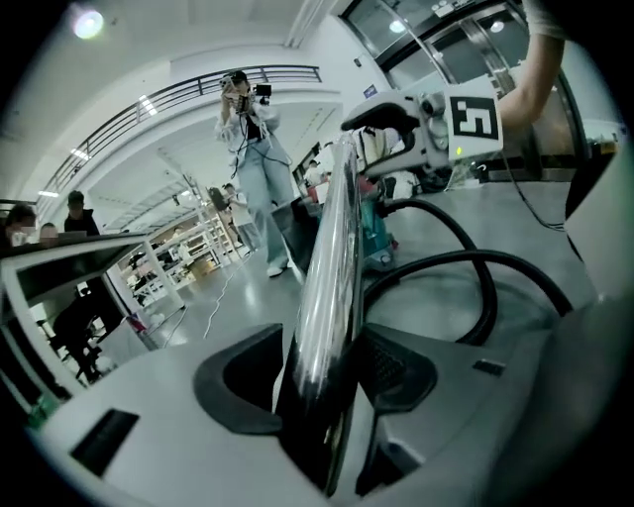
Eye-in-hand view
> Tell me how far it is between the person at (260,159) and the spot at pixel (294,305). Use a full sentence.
The actual distance between the person at (260,159) and the spot at pixel (294,305) is close to 88.0 cm.
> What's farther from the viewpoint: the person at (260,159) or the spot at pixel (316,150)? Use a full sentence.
Measured from the camera, the farther of the person at (260,159) and the spot at pixel (316,150) is the spot at pixel (316,150).
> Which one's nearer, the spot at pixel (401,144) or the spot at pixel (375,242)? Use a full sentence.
Weighing the spot at pixel (401,144) against the spot at pixel (375,242) for camera distance, the nearer is the spot at pixel (375,242).
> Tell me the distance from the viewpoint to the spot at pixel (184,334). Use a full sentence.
The spot at pixel (184,334) is at a depth of 64.4 cm.
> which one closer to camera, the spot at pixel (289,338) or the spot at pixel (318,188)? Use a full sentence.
From the camera's viewpoint, the closer of the spot at pixel (289,338) and the spot at pixel (318,188) is the spot at pixel (289,338).
